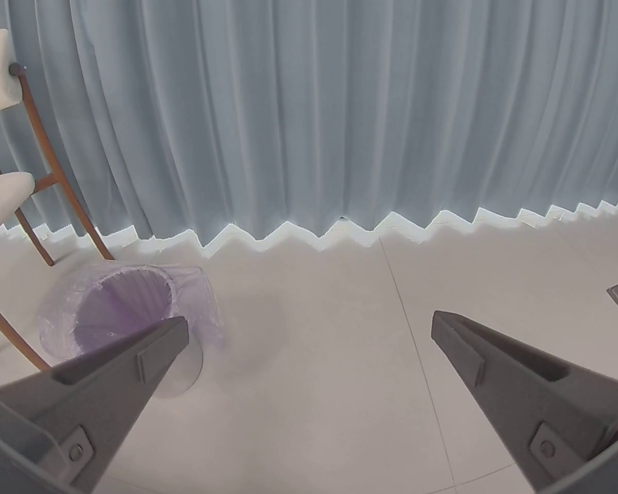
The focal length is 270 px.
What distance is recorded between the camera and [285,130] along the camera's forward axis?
0.72 meters

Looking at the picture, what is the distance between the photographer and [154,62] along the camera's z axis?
487mm

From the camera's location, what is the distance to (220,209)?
895 millimetres

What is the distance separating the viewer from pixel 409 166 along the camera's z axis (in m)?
0.79

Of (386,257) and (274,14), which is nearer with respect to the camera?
(274,14)

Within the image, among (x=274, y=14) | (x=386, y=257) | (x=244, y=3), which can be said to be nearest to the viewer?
(x=244, y=3)

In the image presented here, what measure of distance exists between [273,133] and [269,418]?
0.72 m

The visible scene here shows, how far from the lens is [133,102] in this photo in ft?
1.95

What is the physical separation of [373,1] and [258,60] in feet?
1.07

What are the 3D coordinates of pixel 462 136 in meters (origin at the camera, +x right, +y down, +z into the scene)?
(0.471, -0.316, 0.688)

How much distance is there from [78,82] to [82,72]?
100 mm

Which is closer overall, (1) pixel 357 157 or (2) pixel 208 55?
(2) pixel 208 55

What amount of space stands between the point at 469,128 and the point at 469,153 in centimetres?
8.8

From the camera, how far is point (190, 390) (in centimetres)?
57.0

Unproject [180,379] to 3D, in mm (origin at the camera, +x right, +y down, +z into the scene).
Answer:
(-294, 317, 571)

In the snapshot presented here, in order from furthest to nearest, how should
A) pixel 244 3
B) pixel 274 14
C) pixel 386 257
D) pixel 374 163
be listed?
1. pixel 386 257
2. pixel 374 163
3. pixel 274 14
4. pixel 244 3

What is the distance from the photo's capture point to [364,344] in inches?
25.57

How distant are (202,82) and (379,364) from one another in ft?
2.86

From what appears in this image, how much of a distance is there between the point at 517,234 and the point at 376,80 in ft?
2.62

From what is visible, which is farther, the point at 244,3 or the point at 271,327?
the point at 271,327

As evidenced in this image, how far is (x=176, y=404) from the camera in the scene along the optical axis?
0.54m

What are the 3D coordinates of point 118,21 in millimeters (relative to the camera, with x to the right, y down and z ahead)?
(-512, -554, 441)

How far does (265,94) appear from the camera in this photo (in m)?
0.64
